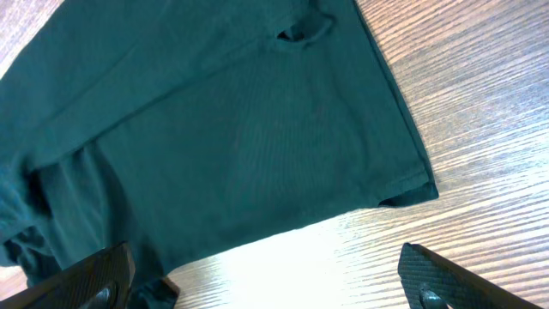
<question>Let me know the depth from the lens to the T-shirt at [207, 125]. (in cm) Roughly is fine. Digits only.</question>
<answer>26</answer>
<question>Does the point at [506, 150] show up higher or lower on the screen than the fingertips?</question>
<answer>higher</answer>
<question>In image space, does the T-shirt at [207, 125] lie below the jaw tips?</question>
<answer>no</answer>
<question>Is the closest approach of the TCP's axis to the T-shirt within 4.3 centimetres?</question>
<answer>no</answer>
